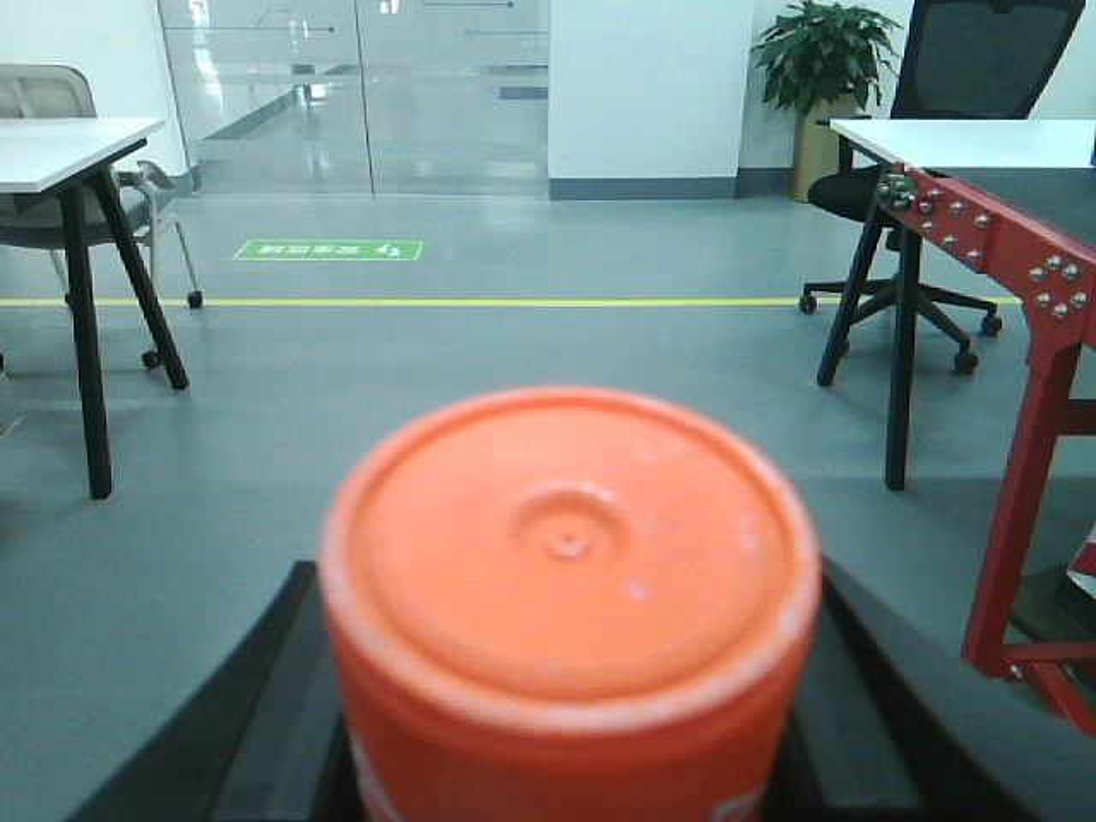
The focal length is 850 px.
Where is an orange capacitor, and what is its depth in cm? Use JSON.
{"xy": [569, 564], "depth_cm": 7.6}
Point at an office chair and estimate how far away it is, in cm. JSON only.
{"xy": [961, 67], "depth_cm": 272.1}
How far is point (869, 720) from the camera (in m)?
0.081
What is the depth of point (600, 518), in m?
0.080
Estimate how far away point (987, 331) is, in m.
2.752
